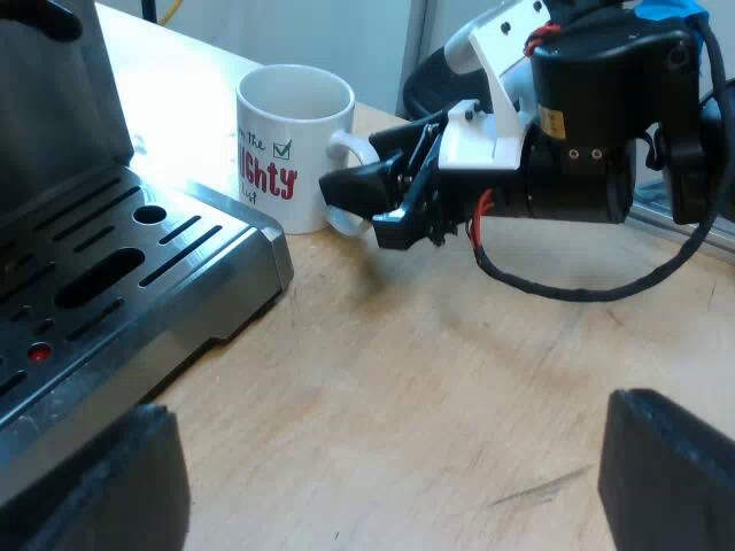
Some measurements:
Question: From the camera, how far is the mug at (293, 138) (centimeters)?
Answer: 45.2 cm.

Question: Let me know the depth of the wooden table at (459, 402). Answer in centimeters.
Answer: 41.0 cm.

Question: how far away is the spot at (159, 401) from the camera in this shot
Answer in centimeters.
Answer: 38.4 cm.

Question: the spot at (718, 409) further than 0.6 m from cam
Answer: No.

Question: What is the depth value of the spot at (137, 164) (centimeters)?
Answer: 45.4 cm.

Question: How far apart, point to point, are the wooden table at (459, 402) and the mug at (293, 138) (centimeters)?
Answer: 19.9 cm.

